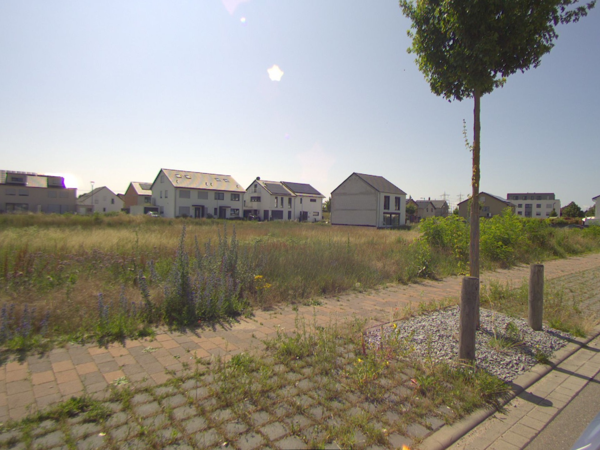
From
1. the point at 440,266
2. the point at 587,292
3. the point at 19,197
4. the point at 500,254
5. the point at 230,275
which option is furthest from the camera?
the point at 19,197

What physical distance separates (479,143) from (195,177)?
72481 mm

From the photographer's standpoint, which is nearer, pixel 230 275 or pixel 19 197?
pixel 230 275

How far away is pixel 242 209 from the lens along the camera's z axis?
247 ft

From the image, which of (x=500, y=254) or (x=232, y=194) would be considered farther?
(x=232, y=194)

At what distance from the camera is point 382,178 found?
7127 cm

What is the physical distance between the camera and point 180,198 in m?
67.7

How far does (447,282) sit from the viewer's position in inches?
312

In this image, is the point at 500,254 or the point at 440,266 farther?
the point at 500,254

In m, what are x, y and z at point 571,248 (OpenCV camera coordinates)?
(11.91, 0.99, 15.77)

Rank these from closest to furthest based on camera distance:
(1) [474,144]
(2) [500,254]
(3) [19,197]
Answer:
(1) [474,144]
(2) [500,254]
(3) [19,197]

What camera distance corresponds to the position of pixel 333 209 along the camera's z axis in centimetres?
7240

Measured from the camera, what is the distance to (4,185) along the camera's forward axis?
79.9 meters

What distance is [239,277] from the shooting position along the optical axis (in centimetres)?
648

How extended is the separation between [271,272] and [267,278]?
122mm

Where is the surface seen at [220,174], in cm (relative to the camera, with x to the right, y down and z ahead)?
(-1653, -1025, 7869)

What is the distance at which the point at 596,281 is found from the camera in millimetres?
8814

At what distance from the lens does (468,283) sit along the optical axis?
26.4 ft

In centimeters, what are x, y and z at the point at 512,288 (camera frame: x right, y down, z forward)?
(438, 126, 749)

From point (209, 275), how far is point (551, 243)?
14387 millimetres

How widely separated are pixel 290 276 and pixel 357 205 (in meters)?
62.1

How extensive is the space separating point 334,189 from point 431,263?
63.5 m

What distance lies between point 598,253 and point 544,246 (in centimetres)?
350
